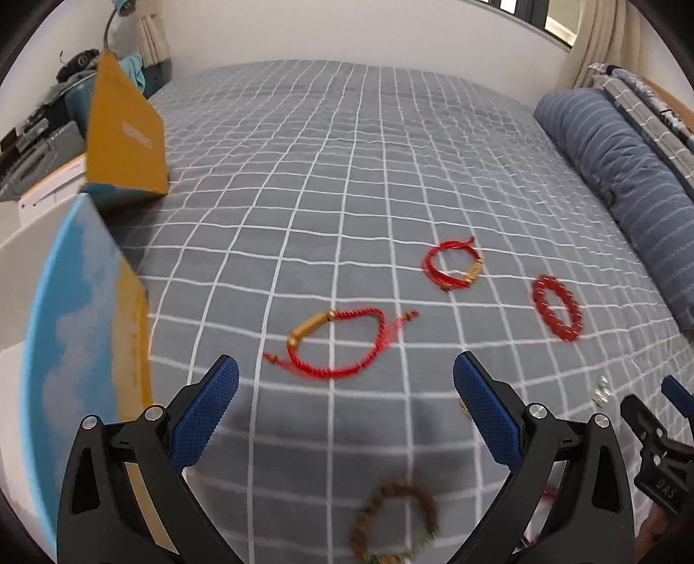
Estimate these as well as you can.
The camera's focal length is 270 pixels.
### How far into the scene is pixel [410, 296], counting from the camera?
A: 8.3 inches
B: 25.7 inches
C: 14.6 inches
A

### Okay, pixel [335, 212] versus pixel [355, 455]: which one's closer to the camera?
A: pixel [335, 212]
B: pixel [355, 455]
B

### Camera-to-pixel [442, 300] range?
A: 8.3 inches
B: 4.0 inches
A

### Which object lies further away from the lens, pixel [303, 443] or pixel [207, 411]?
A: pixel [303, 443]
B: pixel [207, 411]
A

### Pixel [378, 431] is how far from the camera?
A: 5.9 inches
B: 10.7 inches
A

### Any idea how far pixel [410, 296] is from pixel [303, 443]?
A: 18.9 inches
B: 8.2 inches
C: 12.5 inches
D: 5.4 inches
D

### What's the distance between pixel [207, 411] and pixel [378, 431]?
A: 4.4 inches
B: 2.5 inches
A

